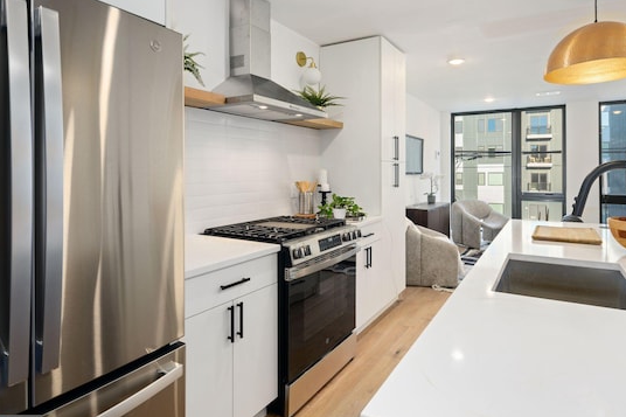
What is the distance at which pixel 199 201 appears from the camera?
94.7 inches

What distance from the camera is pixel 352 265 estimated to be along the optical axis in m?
2.68

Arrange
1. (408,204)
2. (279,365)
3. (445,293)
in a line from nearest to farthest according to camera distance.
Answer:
(279,365), (445,293), (408,204)

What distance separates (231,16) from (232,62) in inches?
11.6

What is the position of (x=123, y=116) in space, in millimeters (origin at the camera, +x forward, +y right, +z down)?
(1155, -555, -273)

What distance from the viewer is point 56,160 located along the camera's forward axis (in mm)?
980

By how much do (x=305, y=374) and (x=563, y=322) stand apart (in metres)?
1.60

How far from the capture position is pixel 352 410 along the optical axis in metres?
2.16

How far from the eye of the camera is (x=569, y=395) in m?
0.59

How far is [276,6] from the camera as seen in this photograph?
2.65 metres

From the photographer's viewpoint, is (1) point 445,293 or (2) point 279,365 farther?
(1) point 445,293

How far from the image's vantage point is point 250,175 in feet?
9.12

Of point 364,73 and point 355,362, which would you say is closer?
point 355,362

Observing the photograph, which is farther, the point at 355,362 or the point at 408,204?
the point at 408,204

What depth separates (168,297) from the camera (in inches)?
52.5

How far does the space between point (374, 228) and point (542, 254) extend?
1.63m

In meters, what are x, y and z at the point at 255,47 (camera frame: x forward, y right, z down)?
(2.55, -0.38, -1.08)

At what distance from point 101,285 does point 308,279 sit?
1224 millimetres

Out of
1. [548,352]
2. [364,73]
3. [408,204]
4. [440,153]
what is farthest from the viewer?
[440,153]

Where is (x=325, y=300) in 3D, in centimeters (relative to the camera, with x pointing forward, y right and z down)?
(237, 8, 56)

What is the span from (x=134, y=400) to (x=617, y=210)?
7.46 m

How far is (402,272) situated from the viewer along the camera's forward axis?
149 inches

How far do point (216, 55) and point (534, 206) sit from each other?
6.32 m
